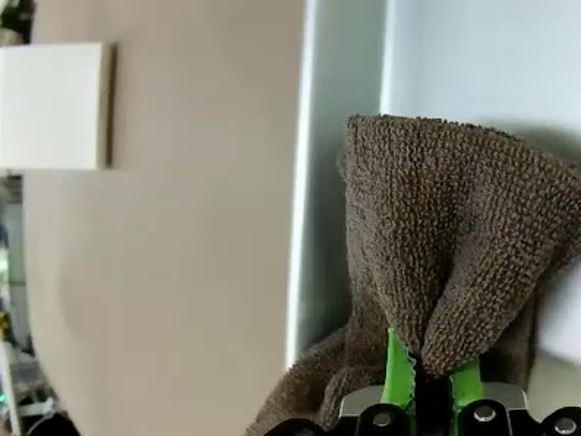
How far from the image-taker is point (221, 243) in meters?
0.278

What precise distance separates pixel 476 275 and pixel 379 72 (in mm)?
95

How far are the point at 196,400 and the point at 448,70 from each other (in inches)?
9.70

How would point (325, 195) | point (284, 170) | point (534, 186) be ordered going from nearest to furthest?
point (534, 186)
point (325, 195)
point (284, 170)

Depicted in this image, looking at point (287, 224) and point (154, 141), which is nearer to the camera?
point (287, 224)

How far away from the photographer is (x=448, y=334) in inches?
4.50

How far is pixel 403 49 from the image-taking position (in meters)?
0.176

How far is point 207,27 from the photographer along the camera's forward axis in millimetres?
285

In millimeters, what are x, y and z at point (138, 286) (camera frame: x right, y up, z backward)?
(-111, -50, -378)

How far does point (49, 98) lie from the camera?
1.344 feet

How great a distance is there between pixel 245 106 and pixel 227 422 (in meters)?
0.173

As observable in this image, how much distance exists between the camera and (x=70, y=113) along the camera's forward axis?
1.357ft

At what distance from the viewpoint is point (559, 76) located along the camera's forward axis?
0.430ft

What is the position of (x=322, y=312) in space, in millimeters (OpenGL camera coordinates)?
(12, -34, -193)

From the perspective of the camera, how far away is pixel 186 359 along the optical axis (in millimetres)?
321

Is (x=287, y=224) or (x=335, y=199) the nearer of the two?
(x=335, y=199)

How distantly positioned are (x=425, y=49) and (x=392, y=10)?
0.86 inches

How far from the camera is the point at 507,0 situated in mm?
142

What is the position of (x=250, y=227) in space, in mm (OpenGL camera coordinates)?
(-19, -5, -255)

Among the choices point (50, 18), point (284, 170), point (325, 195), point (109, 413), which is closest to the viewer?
point (325, 195)

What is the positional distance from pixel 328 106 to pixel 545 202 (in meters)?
0.089

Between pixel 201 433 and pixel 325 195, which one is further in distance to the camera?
pixel 201 433

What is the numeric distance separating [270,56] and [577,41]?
145mm
